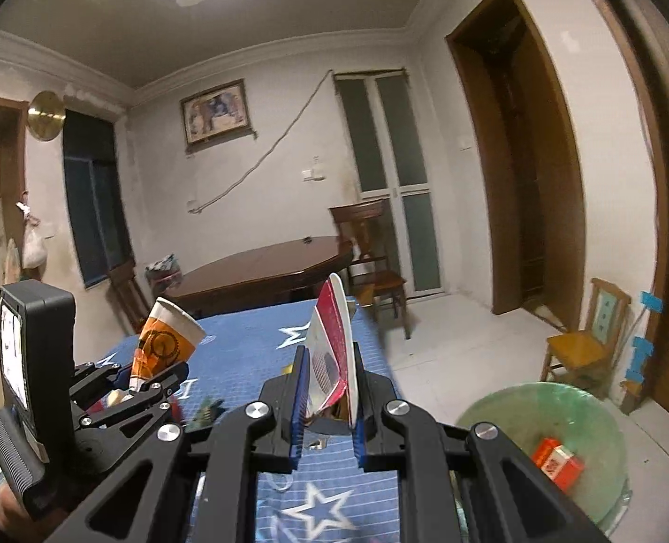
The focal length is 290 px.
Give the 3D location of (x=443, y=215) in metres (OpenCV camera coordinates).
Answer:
(0.919, -0.480, 2.289)

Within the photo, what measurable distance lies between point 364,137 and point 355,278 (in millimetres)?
1152

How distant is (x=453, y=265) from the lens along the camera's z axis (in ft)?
7.813

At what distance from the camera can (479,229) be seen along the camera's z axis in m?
1.932

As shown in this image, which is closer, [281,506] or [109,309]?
[281,506]

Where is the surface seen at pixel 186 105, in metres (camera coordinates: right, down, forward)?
(-1.260, -1.454, 1.946)

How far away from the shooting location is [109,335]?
4.838 feet

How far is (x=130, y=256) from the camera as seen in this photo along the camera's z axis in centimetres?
206.1

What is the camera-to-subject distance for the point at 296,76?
198.1cm

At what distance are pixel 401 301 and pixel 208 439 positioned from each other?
185.4cm

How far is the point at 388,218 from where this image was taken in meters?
2.350

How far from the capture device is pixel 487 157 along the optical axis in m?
1.615

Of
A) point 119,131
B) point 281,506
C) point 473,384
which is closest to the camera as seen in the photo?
point 281,506

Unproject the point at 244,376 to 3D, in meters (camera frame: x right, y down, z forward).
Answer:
(-0.157, 0.183, 0.464)

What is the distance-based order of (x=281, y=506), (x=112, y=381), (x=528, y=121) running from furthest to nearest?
(x=528, y=121) > (x=281, y=506) > (x=112, y=381)

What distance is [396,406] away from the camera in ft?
0.251

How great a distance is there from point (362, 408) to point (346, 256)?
131.4 centimetres

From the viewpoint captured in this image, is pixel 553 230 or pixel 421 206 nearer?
pixel 553 230

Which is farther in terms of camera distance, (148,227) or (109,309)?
(148,227)

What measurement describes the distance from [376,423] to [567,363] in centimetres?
120.3

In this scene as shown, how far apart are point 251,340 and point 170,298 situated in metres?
0.829

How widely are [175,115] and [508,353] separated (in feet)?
10.050

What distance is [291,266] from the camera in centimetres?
129.6
